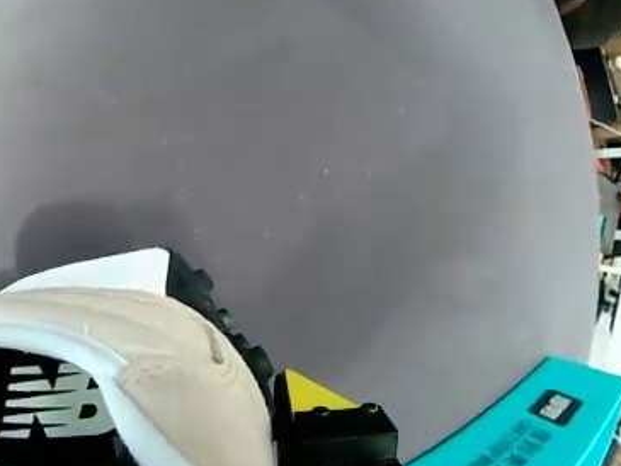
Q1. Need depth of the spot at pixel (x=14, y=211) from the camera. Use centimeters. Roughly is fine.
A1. About 15 centimeters from the camera.

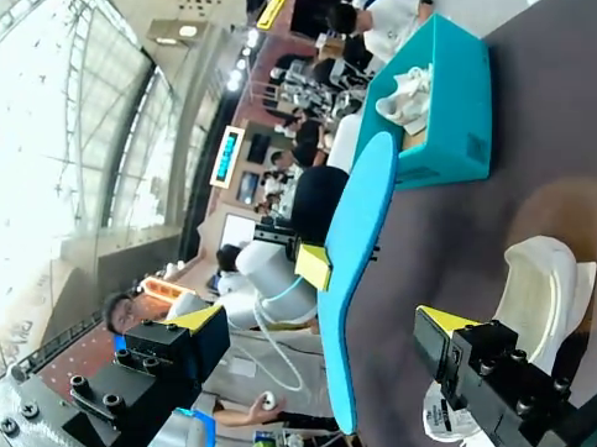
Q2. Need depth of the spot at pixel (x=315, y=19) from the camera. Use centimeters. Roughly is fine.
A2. About 485 centimeters from the camera.

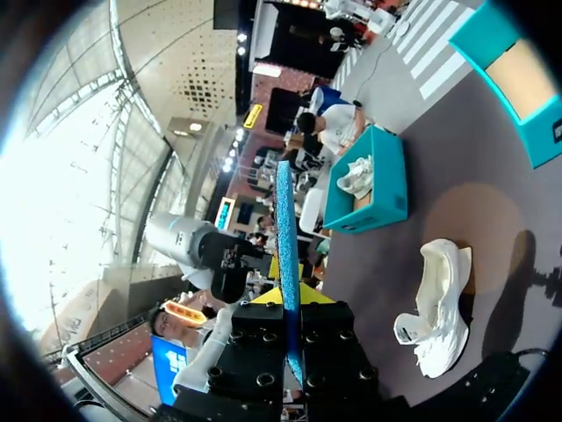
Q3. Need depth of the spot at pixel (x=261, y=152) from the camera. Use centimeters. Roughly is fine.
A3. About 654 centimeters from the camera.

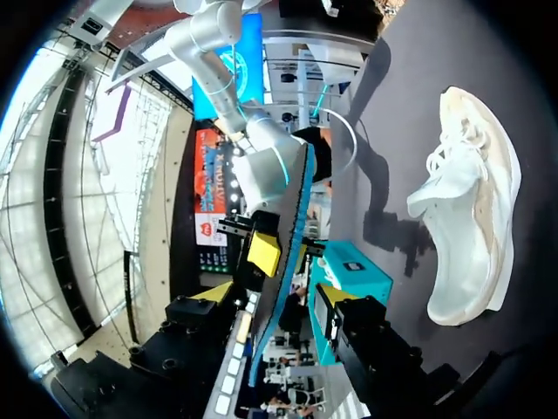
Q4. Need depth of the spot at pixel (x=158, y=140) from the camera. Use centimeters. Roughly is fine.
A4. About 469 centimeters from the camera.

